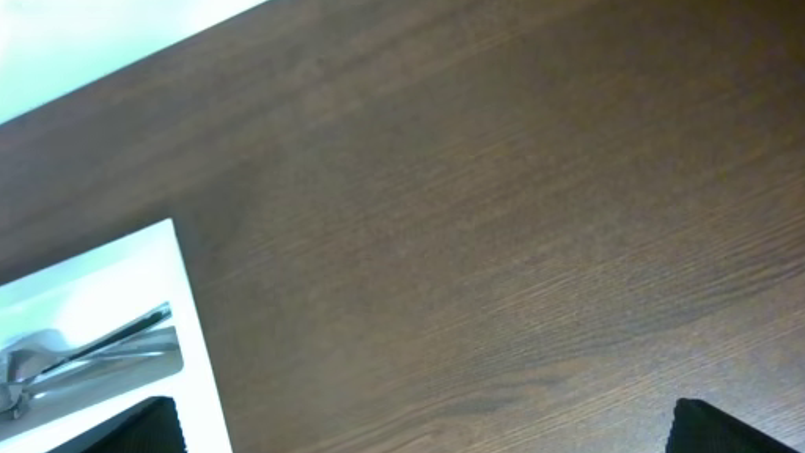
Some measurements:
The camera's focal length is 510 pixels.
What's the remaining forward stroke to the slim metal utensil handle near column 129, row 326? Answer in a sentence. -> Only counting the approach direction, the slim metal utensil handle near column 129, row 326 is forward of the fingertip plane by 27.5 centimetres.
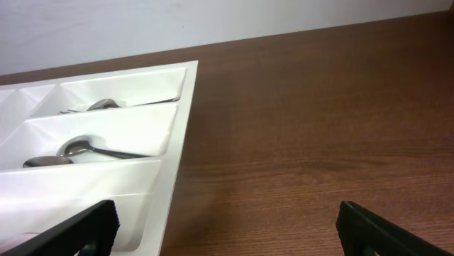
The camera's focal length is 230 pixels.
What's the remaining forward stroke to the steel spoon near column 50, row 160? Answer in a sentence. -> Only counting the approach direction, the steel spoon near column 50, row 160 is forward of the fingertip plane by 20.1 centimetres.
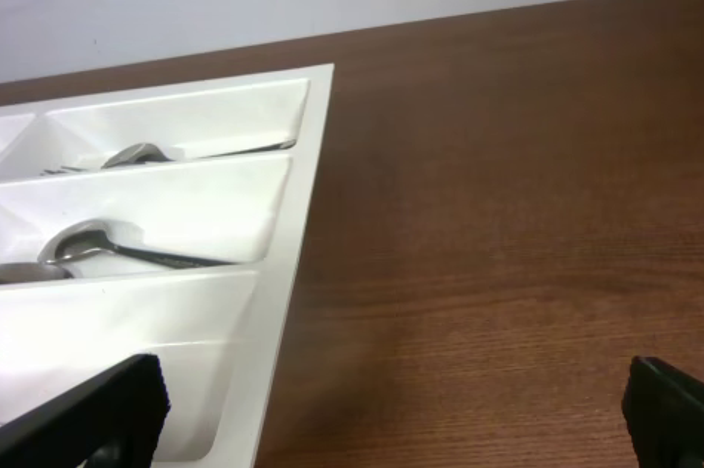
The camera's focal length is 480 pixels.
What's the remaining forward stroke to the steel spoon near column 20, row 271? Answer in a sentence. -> Only counting the approach direction, the steel spoon near column 20, row 271 is forward of the fingertip plane by 20.0 centimetres.
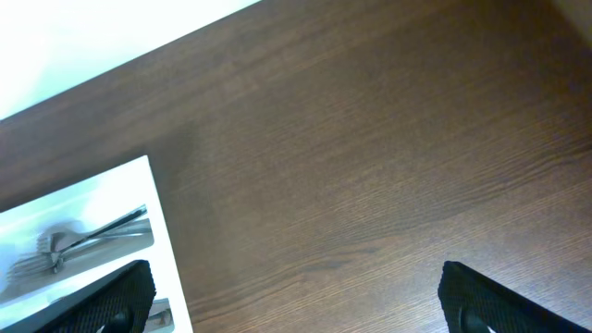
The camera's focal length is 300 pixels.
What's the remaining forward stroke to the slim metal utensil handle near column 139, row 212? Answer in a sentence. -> Only counting the approach direction, the slim metal utensil handle near column 139, row 212 is forward of the fingertip plane by 27.7 centimetres.
